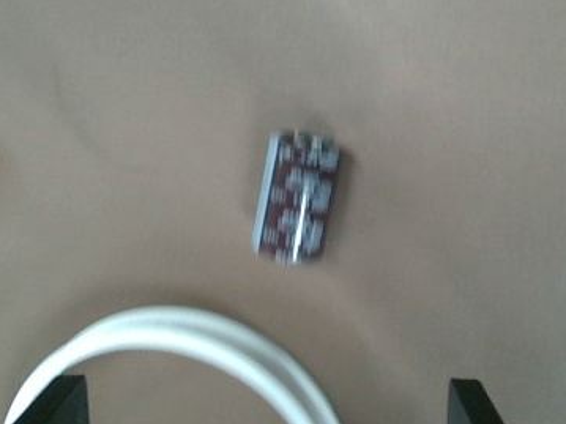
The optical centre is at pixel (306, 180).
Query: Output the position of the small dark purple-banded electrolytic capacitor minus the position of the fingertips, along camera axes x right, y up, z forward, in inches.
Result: (0.3, 2.2, 2.7)
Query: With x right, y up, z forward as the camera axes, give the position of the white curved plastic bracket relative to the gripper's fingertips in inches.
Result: (-1.0, -0.4, 3.5)
